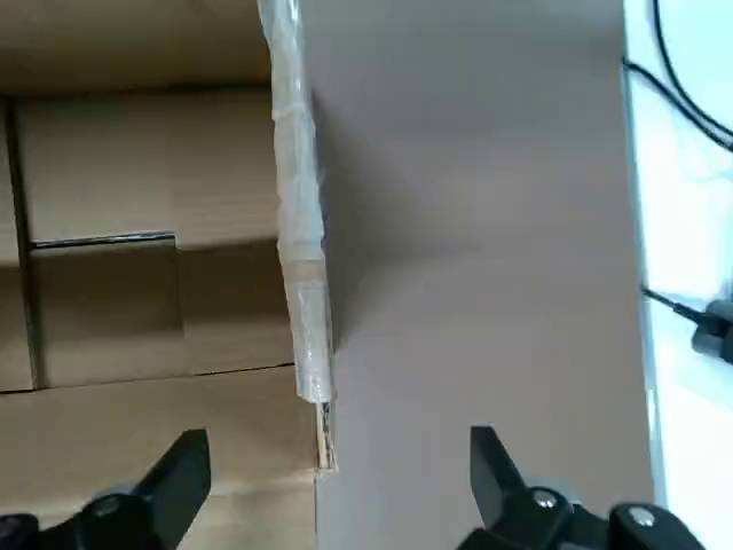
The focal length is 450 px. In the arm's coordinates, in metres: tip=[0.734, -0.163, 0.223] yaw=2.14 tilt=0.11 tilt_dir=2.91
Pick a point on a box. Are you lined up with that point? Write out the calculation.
Box: pixel (164, 295)
Where the gripper would land: (339, 332)
Error right in the image ≈ -0.140 m
Error up in the image ≈ 0.034 m
Image right, in the arm's axes = (cos(yaw), sin(yaw)) = (cos(2.14), sin(2.14)) = (-0.539, 0.842)
Image up, in the arm's axes = (-sin(yaw), cos(yaw)) = (-0.842, -0.539)
Move = error right * image right + error up * image up = -0.140 * (-0.539, 0.842) + 0.034 * (-0.842, -0.539) = (0.047, -0.136) m
Goal = tip + move = (0.734, -0.163) + (0.047, -0.136) = (0.781, -0.299) m
Length of the move = sqrt(0.047^2 + (-0.136)^2) = 0.144 m
Lined up (within 0.02 m)? 0.144 >= 0.02, so no
